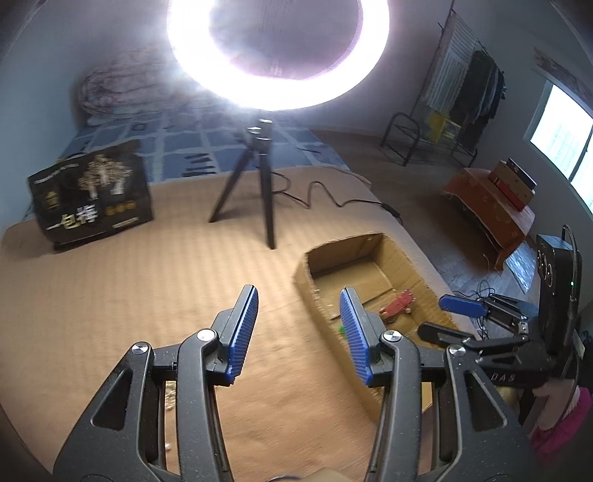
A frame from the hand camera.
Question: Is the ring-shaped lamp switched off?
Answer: No, it is lit.

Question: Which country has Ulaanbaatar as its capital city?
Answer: Mongolia

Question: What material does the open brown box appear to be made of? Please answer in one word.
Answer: Cardboard

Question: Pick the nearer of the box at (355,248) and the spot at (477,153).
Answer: The box at (355,248).

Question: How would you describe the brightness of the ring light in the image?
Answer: The ring light is so bright that it appears overexposed and white.

